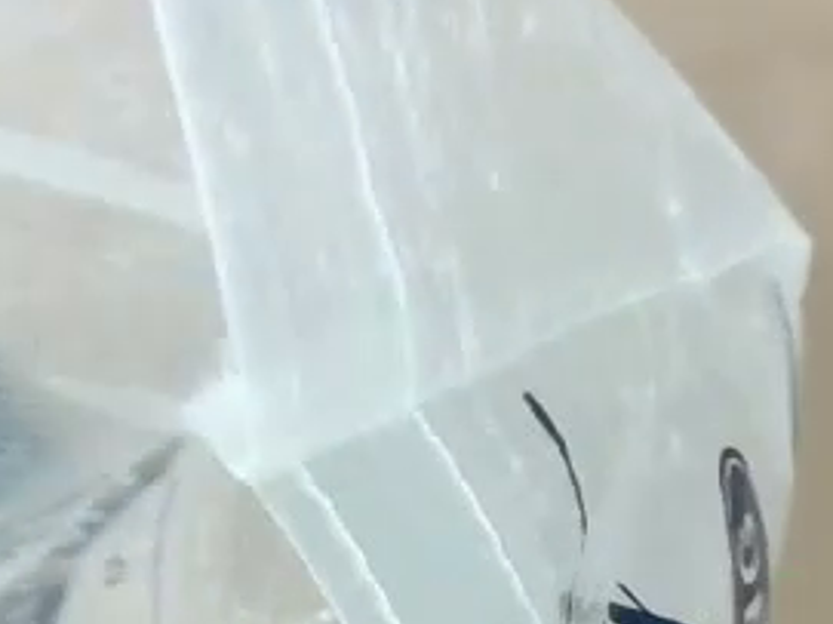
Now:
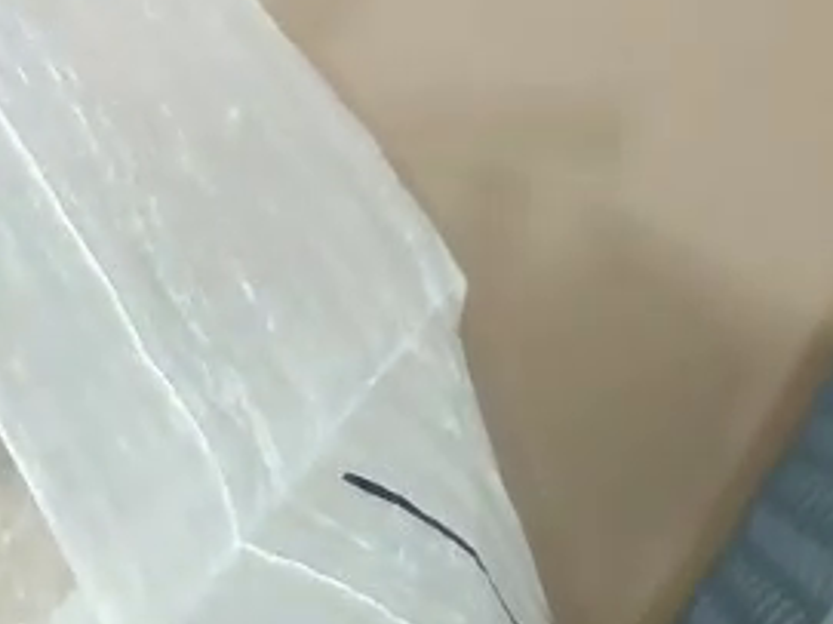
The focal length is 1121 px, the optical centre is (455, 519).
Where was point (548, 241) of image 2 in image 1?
out of view
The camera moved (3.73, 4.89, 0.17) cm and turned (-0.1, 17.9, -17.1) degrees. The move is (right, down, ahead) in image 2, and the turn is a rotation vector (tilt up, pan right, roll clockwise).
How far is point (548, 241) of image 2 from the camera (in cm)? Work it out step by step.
In image 1: out of view, so can't triangulate
Depth ≈ 36.4 cm
